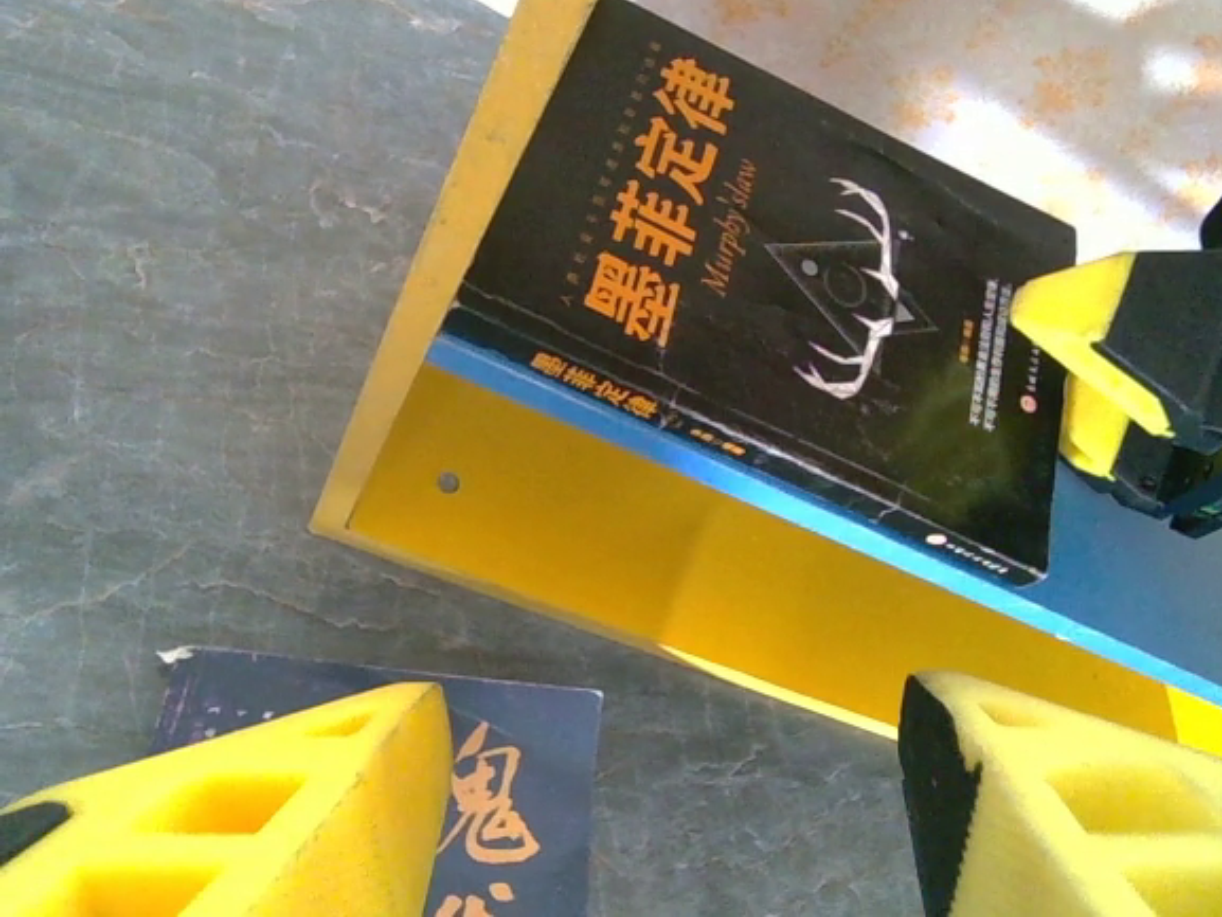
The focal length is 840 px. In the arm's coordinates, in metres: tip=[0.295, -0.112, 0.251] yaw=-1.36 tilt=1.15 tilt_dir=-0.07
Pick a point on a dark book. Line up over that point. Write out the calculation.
Dark book: at (723, 259)
Going straight down, the gripper lands at: (299, 895)
Error right in the picture ≈ 0.058 m
Error up in the picture ≈ 0.161 m
Picture right, in the arm's axes = (cos(yaw), sin(yaw)) = (cos(-1.36), sin(-1.36)) = (0.209, -0.978)
Picture up, in the arm's axes = (-sin(yaw), cos(yaw)) = (0.978, 0.209)
Move = error right × picture right + error up × picture up = 0.058 × (0.209, -0.978) + 0.161 × (0.978, 0.209) = (0.170, -0.023) m
Target = tip + move = (0.295, -0.112) + (0.170, -0.023) = (0.465, -0.135) m
Distance to move = √(0.170² + (-0.023)²) = 0.172 m
Lined up before moving (within 0.02 m)? 0.172 ≥ 0.02, so no
